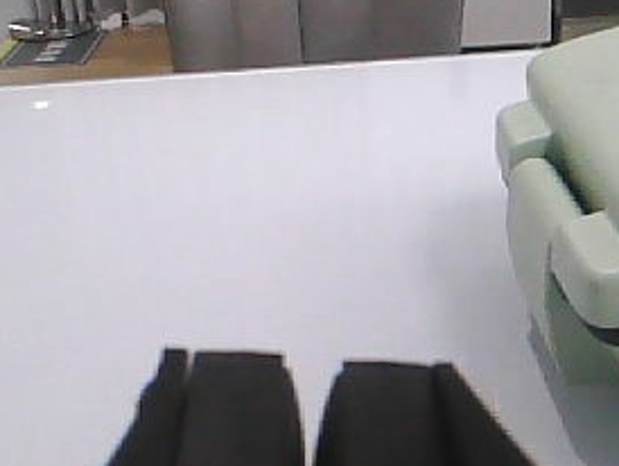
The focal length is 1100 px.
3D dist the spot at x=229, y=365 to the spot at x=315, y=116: 68.4 cm
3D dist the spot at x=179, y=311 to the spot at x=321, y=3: 124.0 cm
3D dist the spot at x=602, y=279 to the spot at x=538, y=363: 11.2 cm
